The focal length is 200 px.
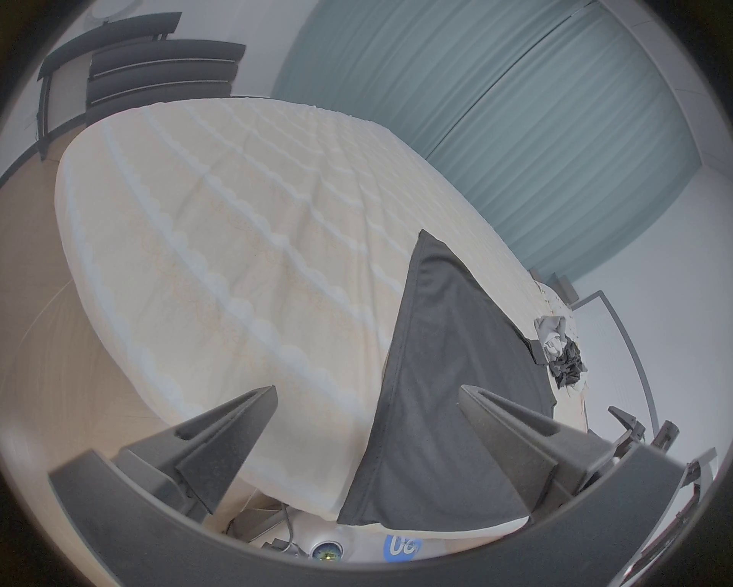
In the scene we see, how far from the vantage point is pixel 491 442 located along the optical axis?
0.188 feet

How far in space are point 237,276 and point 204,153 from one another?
0.199 m

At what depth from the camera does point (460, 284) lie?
347mm

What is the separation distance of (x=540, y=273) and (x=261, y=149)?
2236 millimetres

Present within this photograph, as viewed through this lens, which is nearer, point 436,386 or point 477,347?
point 436,386

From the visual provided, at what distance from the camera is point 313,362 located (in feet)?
0.488

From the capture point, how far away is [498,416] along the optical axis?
5.8 cm

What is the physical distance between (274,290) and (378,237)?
0.178m

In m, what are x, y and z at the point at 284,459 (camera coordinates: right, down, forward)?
(-0.054, 0.111, 0.103)

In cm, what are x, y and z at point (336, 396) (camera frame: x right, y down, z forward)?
(-2.3, 8.0, 14.4)

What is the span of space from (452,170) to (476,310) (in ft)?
4.804

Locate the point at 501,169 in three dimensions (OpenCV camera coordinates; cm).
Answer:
(101.7, -92.6, 115.5)

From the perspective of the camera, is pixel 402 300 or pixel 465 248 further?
pixel 465 248

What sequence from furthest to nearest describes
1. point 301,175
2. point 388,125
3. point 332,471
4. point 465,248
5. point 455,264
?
point 388,125 > point 465,248 > point 455,264 > point 301,175 > point 332,471

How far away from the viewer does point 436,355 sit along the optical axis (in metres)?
0.226

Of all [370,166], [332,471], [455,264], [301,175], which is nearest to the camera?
[332,471]

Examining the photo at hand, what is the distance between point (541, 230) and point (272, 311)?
196.6 centimetres

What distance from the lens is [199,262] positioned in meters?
0.130

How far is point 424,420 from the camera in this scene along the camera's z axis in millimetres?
171

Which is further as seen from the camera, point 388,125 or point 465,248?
point 388,125

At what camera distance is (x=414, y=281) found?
278 millimetres

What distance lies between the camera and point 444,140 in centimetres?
119.7

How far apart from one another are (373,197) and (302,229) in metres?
0.193
